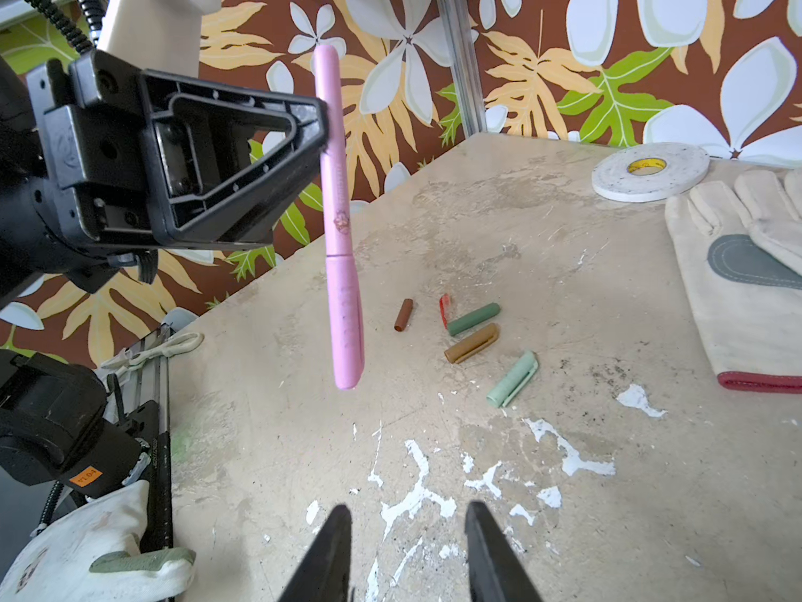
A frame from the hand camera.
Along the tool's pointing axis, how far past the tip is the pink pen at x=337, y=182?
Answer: 99 mm.
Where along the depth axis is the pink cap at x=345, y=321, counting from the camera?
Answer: 162 mm.
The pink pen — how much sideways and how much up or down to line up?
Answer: Left: 30 mm; up: 68 mm.
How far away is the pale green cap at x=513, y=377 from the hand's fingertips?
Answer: 234 mm.
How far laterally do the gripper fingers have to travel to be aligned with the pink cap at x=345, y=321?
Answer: Left: 27 mm.
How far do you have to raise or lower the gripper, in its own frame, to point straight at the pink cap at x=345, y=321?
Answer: Up: 15 mm.
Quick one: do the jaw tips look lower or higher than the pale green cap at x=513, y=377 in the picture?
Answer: Lower.
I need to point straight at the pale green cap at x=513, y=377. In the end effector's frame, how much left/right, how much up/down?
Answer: Right: 93 mm; down: 92 mm.
